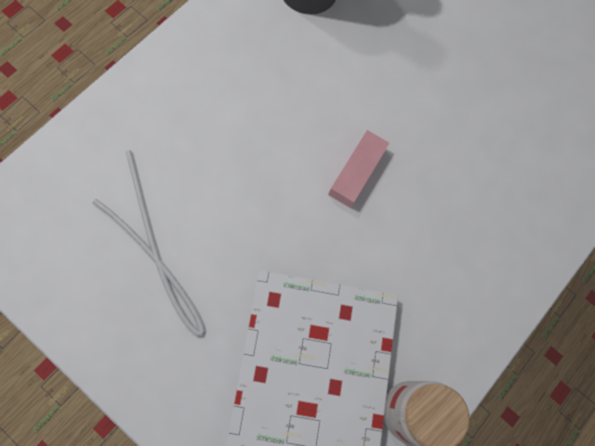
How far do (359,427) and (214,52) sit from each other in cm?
46.2

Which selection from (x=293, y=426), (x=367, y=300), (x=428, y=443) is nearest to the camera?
(x=428, y=443)

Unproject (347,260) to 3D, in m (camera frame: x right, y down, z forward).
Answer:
(0.056, 0.042, 0.645)

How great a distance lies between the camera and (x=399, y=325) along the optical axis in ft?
2.069

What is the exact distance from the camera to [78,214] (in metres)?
0.632

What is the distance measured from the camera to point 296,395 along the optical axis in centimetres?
58.0

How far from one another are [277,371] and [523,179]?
0.372m

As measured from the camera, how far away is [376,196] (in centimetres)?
66.8

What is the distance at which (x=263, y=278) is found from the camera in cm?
60.8

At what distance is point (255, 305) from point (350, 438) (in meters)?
0.164

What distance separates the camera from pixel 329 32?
0.720m

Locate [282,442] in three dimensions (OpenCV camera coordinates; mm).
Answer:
(-15, 218, 567)

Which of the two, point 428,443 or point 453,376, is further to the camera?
point 453,376

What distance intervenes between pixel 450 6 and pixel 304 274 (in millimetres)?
404

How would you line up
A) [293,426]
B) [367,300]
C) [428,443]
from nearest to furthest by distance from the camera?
1. [428,443]
2. [293,426]
3. [367,300]

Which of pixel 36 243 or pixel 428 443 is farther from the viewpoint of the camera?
pixel 36 243

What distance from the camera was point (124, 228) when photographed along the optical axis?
0.627m

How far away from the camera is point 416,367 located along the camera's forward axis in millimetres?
620

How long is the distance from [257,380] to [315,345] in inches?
2.74

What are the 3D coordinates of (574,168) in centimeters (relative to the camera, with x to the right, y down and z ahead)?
(33.8, -6.6, 69.9)

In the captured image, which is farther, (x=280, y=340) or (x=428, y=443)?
(x=280, y=340)

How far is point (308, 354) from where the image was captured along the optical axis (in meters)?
0.591

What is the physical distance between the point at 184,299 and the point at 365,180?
239mm
